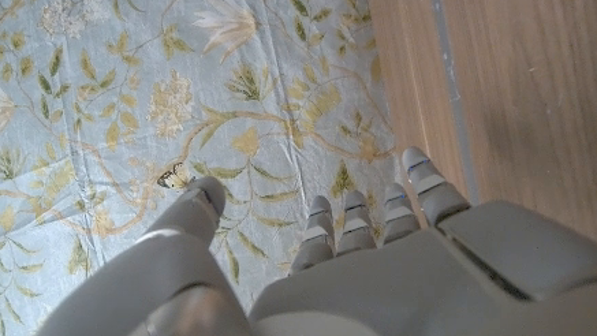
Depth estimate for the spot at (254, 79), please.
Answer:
0.488 metres
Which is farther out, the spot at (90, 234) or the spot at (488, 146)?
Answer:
The spot at (90, 234)
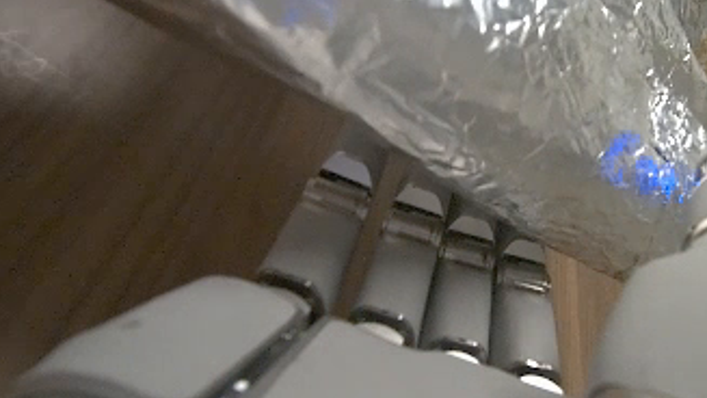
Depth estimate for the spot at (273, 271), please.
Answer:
0.094 metres
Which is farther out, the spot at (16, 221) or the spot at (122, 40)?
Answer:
The spot at (122, 40)
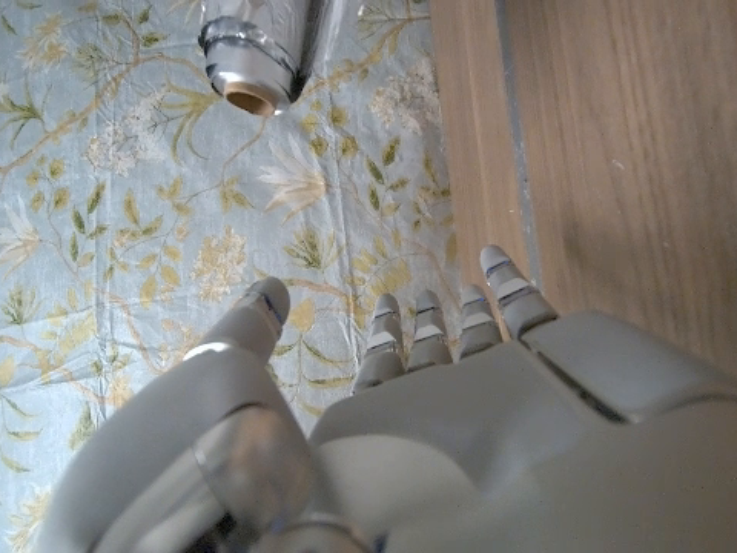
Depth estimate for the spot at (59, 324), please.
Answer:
0.487 metres
